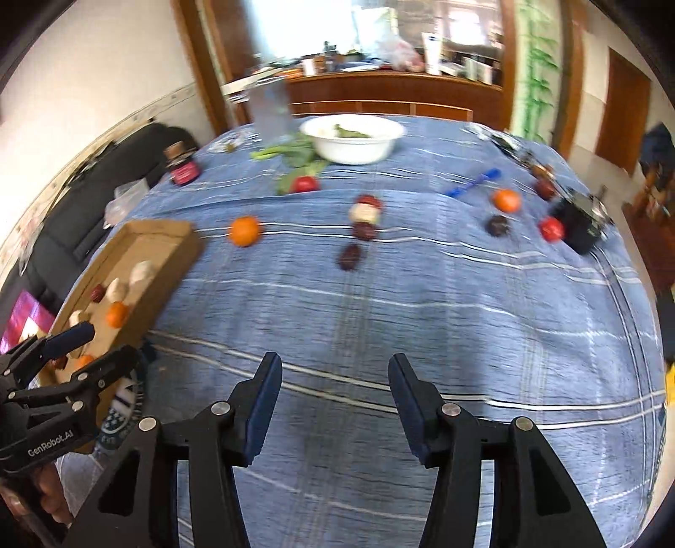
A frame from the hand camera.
Prompt: Figure out whether the point at (297, 100) or the point at (529, 321) is nearer the camera.
Response: Should be the point at (529, 321).

Prompt: What's the 3D distance the point at (281, 246) to the point at (468, 216)? (in inches)
Response: roughly 8.1 in

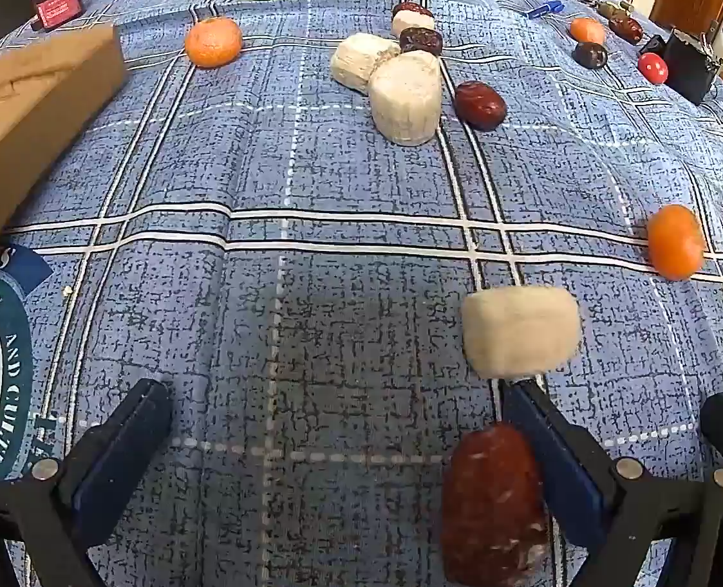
Prompt: Figure out whether the point at (354, 154) or the point at (139, 327) is nearer the camera.
Response: Should be the point at (139, 327).

Prompt: What's the 3D distance the point at (139, 327) to the point at (249, 399)? (in inches)
Response: roughly 1.8 in

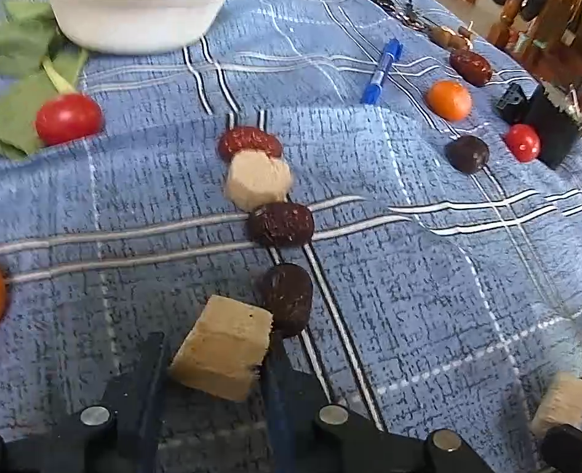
Prompt: Figure out whether the point at (211, 245) or the point at (320, 71) is nearer the camera.
Response: Should be the point at (211, 245).

Prompt: What's the 3D distance the point at (162, 431) to the point at (320, 71)? (in inches)
Response: roughly 9.2 in

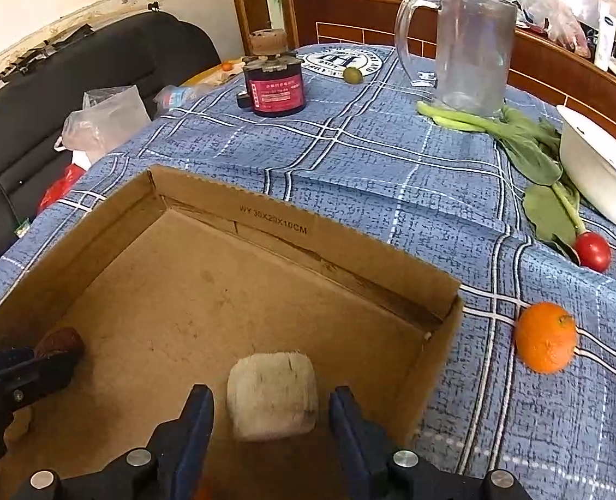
Prompt: Figure out whether the point at (53, 296) or the point at (433, 138) is nearer the camera.
Response: Should be the point at (53, 296).

Prompt: What's the 3D distance the point at (103, 332) to the point at (330, 105)? (in inches)
Response: roughly 11.7 in

